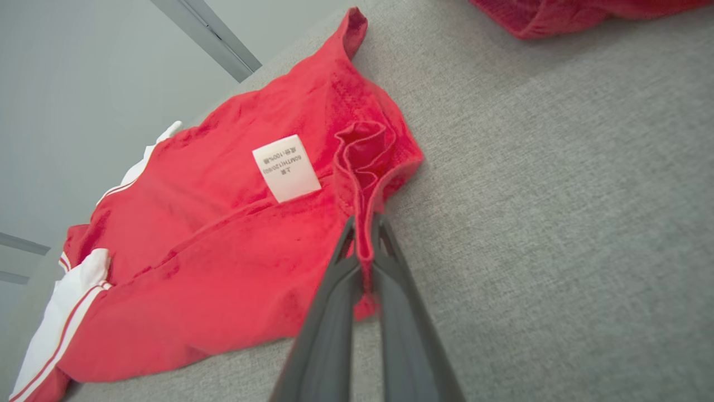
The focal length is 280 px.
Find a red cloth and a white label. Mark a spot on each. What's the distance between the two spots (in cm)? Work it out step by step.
Red cloth: pixel (551, 15), depth ≈ 12.2 cm
White label: pixel (281, 157), depth ≈ 14.3 cm
Gap across the image ≈ 14.4 cm
Depth gap = 14.3 - 12.2 = 2.1 cm
Straight-line distance = sqrt(gap across the image^2 + depth gap^2) = sqrt(14.4^2 + 2.1^2) = 14.6 cm
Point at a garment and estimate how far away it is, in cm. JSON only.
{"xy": [219, 252], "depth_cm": 16.8}
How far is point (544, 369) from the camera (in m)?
0.090
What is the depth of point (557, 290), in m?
0.096
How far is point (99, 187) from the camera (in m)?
0.804
